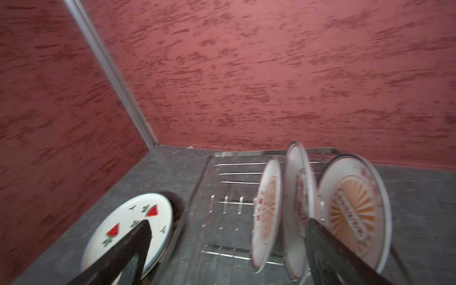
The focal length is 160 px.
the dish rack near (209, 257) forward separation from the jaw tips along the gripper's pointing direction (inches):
5.3
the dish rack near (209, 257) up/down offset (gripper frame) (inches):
down: 10.9
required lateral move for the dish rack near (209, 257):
left
